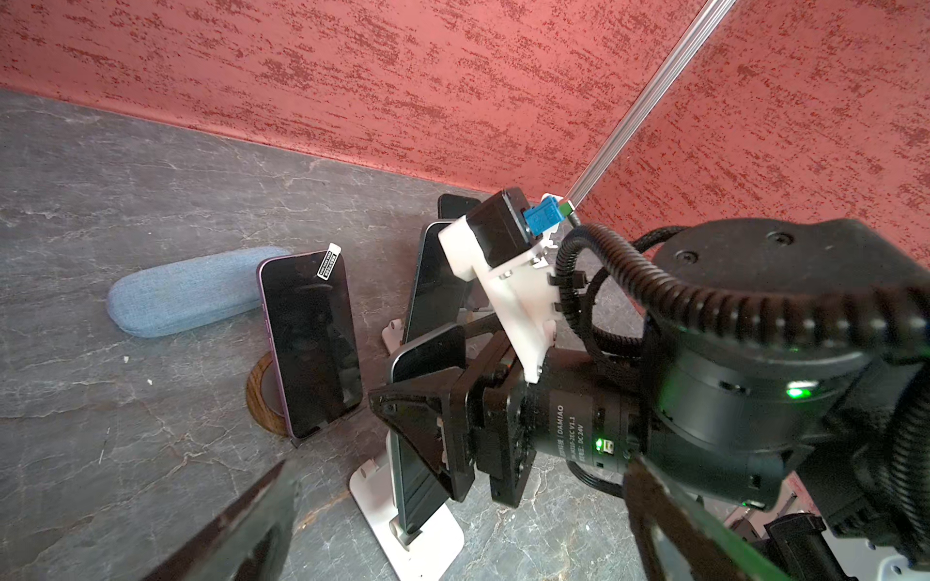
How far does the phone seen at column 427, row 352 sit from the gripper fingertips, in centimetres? 13.3 centimetres from the fingertips.
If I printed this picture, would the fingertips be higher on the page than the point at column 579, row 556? Yes.
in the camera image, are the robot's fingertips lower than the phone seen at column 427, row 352 Yes.
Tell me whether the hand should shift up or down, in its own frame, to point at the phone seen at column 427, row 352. Shift down.
